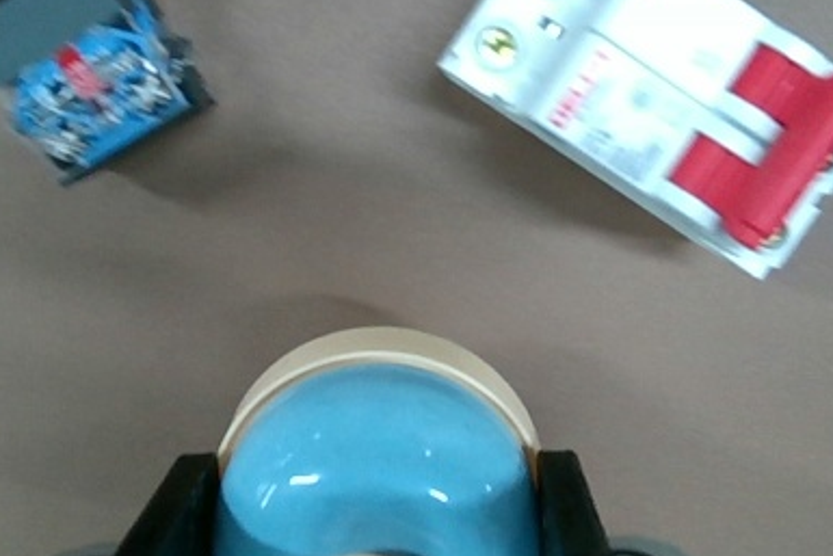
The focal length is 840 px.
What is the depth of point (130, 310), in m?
0.206
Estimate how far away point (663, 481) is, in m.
0.212
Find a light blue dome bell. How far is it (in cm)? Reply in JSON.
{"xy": [375, 528], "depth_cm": 12.8}
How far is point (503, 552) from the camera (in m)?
0.134
